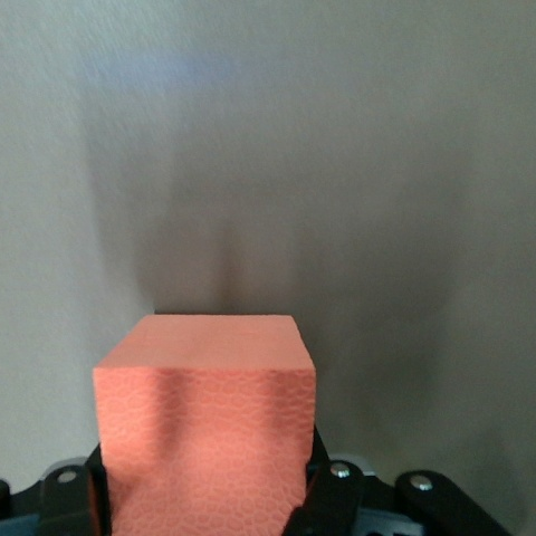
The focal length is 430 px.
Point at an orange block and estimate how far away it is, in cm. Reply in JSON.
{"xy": [204, 396], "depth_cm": 11.2}
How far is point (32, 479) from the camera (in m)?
0.203
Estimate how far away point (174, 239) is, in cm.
17.2
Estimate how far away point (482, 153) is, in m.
0.169
